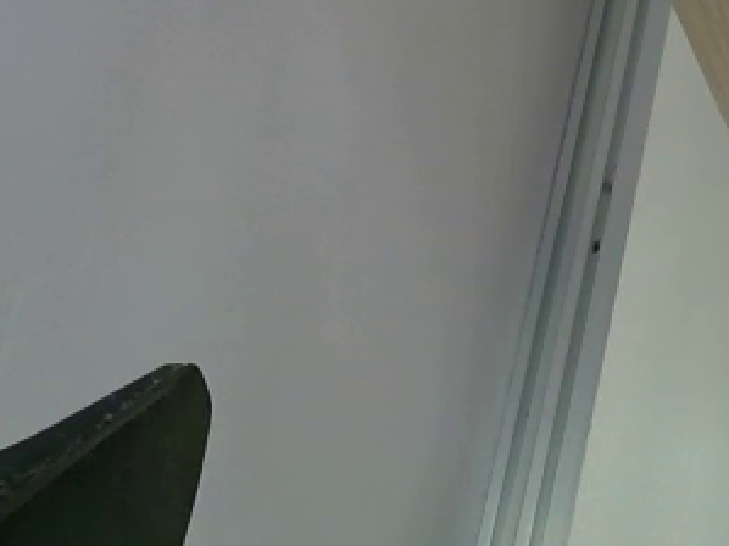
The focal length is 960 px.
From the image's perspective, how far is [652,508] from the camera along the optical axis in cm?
53.6

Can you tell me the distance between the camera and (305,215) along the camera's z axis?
1.548ft

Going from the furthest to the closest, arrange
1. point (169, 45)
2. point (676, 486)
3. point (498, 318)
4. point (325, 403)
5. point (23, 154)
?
point (498, 318) > point (676, 486) > point (325, 403) > point (169, 45) > point (23, 154)

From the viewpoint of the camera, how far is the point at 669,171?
59.9 centimetres

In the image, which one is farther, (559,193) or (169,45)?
(559,193)

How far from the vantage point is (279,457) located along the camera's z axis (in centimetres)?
47.1

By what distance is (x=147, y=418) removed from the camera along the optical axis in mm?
129

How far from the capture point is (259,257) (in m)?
0.449

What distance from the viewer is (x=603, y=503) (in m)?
0.552

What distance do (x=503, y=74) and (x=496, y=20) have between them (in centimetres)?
3.5

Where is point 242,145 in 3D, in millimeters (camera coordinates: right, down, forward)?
(-53, -57, 433)

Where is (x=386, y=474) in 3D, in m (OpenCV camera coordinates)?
(0.013, 0.115, 0.548)

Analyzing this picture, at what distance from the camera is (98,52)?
0.368 m

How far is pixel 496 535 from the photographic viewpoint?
0.611 m

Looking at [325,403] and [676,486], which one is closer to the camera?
[325,403]

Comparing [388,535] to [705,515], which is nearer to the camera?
[705,515]

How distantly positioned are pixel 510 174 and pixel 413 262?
0.124 meters

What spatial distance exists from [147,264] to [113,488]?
28.4cm

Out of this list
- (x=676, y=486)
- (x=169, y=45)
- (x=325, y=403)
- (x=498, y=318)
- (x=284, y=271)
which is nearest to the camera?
(x=169, y=45)

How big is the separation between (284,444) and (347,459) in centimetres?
5.4

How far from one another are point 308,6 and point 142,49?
10.4 cm

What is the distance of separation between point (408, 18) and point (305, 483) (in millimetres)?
255

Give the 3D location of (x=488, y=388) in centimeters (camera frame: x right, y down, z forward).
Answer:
(8.4, 7.7, 63.4)
